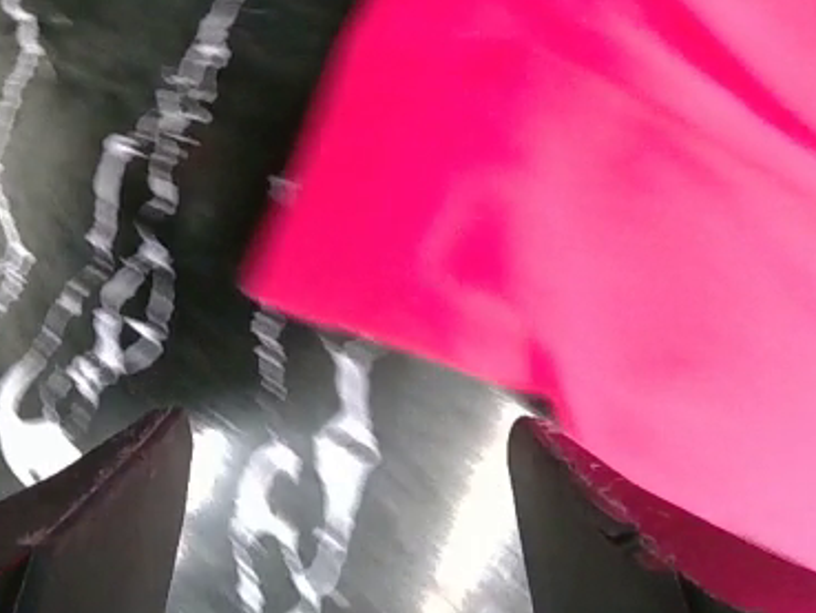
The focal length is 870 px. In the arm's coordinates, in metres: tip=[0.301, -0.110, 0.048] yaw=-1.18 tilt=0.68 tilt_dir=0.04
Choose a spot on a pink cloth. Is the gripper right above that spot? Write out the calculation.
Pink cloth: pixel (682, 151)
Where the gripper would land: (299, 376)
Offset right in the image ≈ 0.085 m
Offset up in the image ≈ 0.049 m
Image right, in the arm's axes = (cos(yaw), sin(yaw)) = (cos(-1.18), sin(-1.18)) = (0.381, -0.925)
Image up, in the arm's axes = (-sin(yaw), cos(yaw)) = (0.925, 0.381)
Move = offset right × image right + offset up × image up = 0.085 × (0.381, -0.925) + 0.049 × (0.925, 0.381) = (0.078, -0.060) m
Goal = tip + move = (0.301, -0.110) + (0.078, -0.060) = (0.379, -0.170) m
Length of the move = √(0.078² + (-0.060)²) = 0.098 m
Lined up (within 0.02 m)? 0.098 ≥ 0.02, so no
